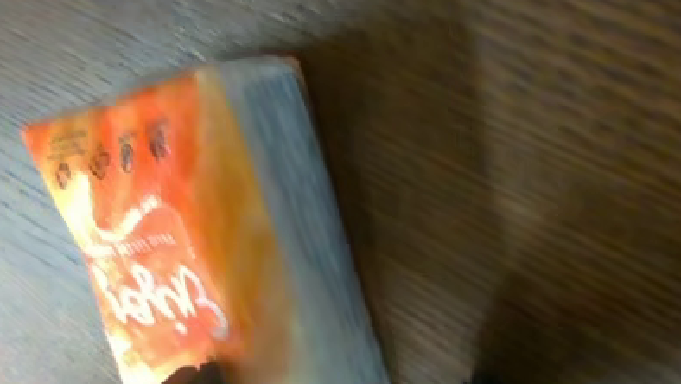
The camera is separated from the spot at pixel (x=4, y=362) by twenty centimetres.
The camera is separated from the spot at pixel (x=211, y=70) by eight centimetres.
The camera is separated from the spot at pixel (x=541, y=345) by nine centimetres.
The camera is separated from the spot at pixel (x=521, y=246) by nine centimetres.
The camera is separated from the spot at pixel (x=322, y=251) by nine centimetres.
